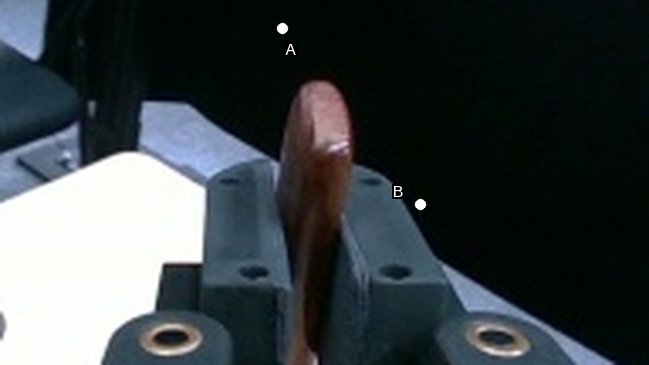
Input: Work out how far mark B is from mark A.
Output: 16.5 in
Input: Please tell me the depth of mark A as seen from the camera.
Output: 55.3 in
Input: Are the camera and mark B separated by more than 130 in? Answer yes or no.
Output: no
